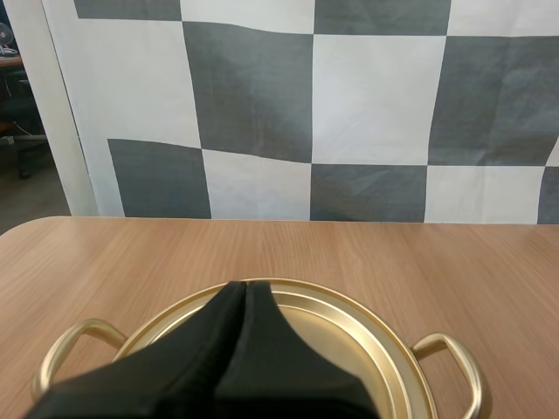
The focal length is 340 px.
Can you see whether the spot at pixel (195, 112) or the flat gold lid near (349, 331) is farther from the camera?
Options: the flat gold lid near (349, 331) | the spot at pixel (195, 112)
the spot at pixel (195, 112)
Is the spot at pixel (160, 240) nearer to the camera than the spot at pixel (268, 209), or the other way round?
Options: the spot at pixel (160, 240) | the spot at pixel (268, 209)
the spot at pixel (160, 240)
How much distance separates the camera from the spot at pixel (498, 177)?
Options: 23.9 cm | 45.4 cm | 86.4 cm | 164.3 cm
45.4 cm
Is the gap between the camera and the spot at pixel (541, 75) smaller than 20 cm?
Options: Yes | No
No
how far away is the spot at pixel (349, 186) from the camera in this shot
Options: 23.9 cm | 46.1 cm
46.1 cm
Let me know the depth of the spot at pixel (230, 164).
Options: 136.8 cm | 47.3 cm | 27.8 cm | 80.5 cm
47.3 cm
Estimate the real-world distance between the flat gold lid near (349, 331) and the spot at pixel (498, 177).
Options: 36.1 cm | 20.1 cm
36.1 cm
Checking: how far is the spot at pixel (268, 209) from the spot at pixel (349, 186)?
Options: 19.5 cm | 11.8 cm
11.8 cm
